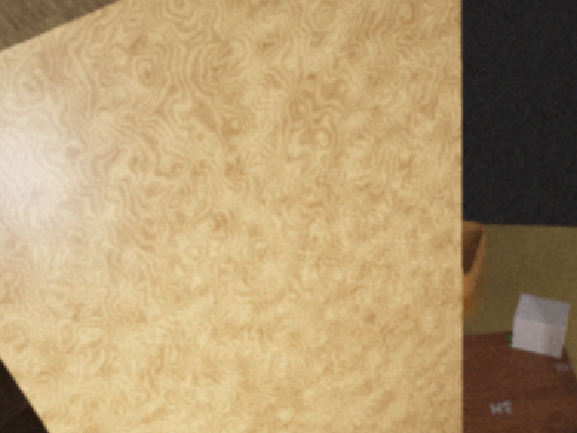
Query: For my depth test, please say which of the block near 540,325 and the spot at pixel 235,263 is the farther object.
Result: In terms of distance to the camera, between the block near 540,325 and the spot at pixel 235,263 the larger belongs to the block near 540,325.
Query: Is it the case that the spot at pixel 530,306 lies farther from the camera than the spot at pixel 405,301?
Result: yep
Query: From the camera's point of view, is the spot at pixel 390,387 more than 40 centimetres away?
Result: yep
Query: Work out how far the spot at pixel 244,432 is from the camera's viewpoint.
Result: The depth of the spot at pixel 244,432 is 55.1 centimetres.
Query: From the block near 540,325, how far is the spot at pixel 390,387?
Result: distance from the block near 540,325 to the spot at pixel 390,387 is roughly 35.5 centimetres
